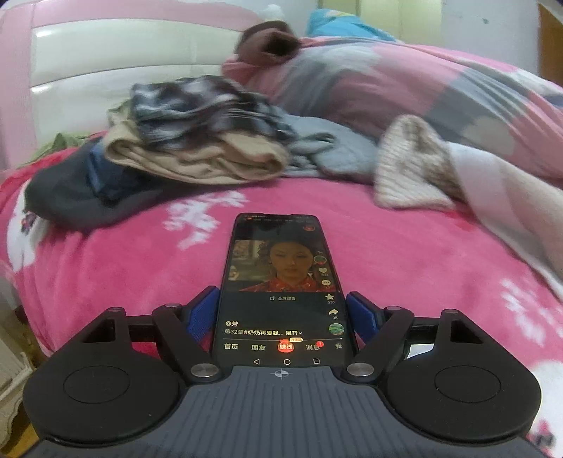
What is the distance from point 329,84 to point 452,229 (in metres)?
0.34

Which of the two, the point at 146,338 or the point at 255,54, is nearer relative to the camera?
the point at 146,338

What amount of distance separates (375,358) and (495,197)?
11.46 inches

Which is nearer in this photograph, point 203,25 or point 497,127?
point 497,127

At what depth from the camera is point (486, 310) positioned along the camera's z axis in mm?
140

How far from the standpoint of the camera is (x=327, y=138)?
0.37 metres

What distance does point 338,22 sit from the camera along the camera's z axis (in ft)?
1.64

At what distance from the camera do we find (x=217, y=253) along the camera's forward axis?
18.5 centimetres

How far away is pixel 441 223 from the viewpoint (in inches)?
9.88

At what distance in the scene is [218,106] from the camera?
9.67 inches

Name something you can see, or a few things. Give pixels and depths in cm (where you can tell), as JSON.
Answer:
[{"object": "pink floral blanket", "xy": [404, 254], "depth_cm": 19.8}, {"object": "smartphone", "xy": [279, 289]}, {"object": "headboard", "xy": [105, 63], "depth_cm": 50.3}]

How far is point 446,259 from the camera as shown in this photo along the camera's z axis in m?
0.19

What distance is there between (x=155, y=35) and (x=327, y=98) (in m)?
0.66

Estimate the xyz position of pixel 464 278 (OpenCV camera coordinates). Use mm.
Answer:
(144, 37, 171)

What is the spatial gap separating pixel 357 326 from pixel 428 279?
3.82 inches

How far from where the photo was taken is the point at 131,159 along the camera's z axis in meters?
0.21

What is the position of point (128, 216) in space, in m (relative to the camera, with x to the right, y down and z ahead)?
(-0.146, -0.015, 0.219)

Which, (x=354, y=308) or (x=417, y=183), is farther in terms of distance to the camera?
(x=417, y=183)
